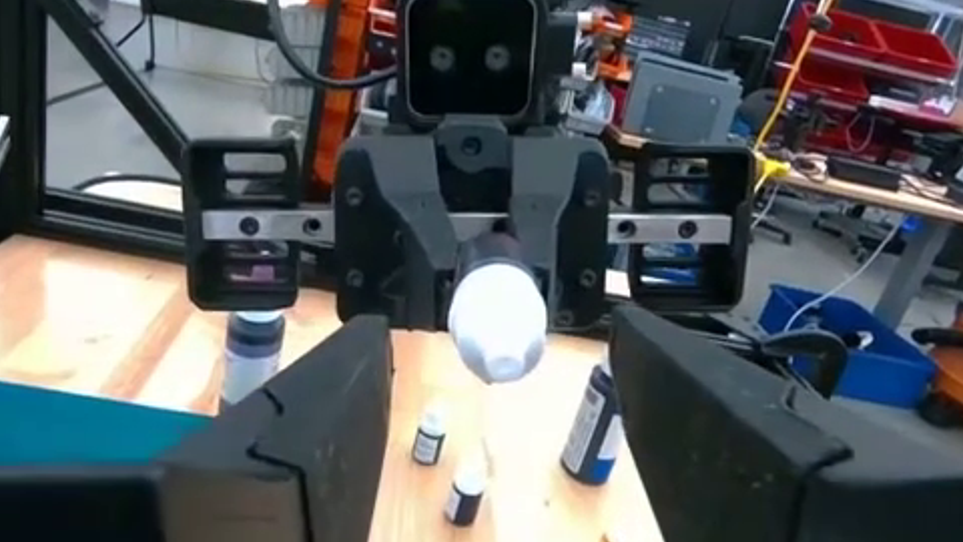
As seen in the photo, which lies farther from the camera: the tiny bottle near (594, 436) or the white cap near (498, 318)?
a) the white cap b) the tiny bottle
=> b)
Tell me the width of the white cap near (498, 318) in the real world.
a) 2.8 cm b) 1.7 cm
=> b)
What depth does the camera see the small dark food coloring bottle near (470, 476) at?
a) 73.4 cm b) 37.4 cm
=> b)
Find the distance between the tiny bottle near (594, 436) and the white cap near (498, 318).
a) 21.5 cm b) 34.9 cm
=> b)
